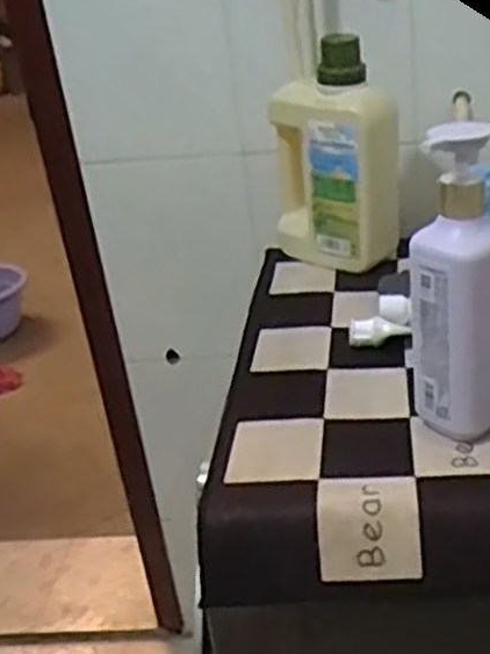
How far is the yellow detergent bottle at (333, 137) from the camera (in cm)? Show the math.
Endpoints: (327, 33), (345, 272)
True size ≈ 29.2 cm
Size in pixels = √((345 - 327)² + (272 - 33)²) = 240 px
Focal length ≈ 870 px
Depth = focal length · true size / size in pixels = 870 · 29.2 / 240 = 105.8 cm
